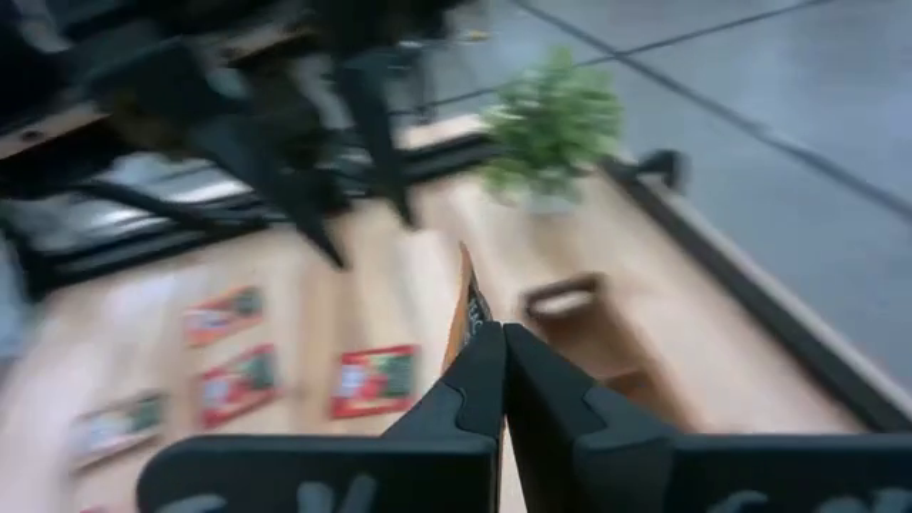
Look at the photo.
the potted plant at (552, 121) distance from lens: 45 cm.
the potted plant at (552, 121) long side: 18 cm.
